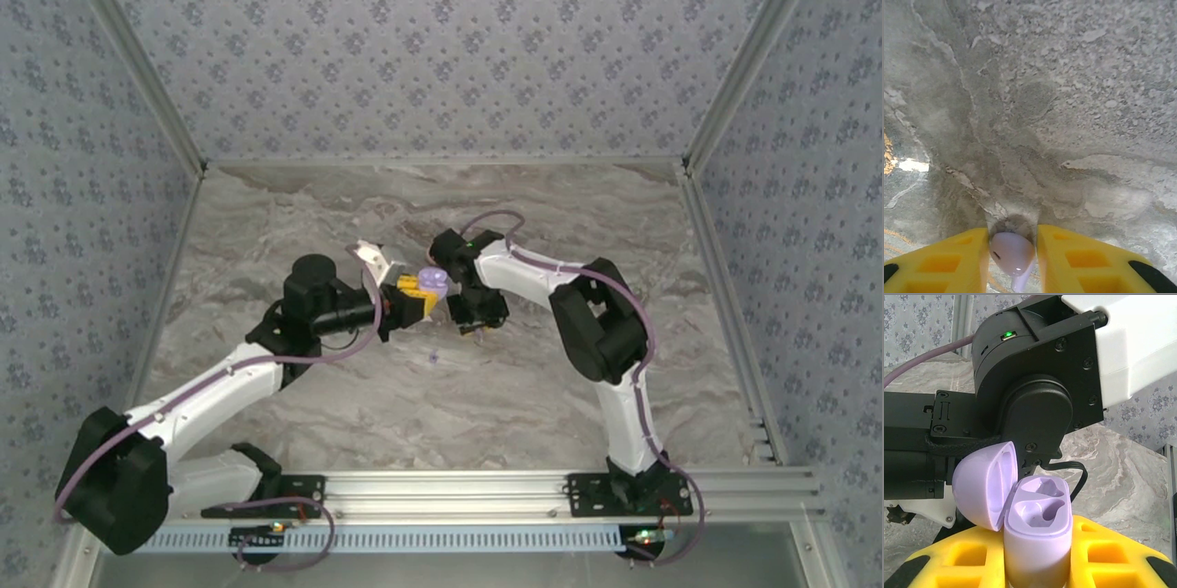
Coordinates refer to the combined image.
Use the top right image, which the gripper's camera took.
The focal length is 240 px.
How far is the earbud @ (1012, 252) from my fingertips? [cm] Distance from the fingertips to the earbud @ (1012, 252): 0.8 cm.
